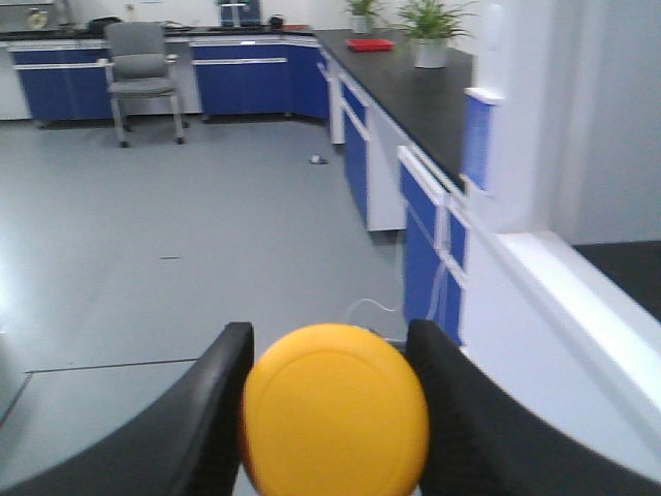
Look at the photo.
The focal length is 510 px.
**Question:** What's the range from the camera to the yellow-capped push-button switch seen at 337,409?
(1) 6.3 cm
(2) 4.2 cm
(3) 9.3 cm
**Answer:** (3)

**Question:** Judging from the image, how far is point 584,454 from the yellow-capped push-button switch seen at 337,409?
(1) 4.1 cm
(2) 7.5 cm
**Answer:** (1)

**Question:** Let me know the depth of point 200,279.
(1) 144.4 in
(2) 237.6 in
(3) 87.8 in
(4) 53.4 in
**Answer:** (3)

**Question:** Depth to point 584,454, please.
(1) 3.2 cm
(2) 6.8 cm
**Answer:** (2)

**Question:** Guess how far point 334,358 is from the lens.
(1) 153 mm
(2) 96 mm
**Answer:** (2)

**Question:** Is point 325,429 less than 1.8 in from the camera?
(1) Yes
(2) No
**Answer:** (2)

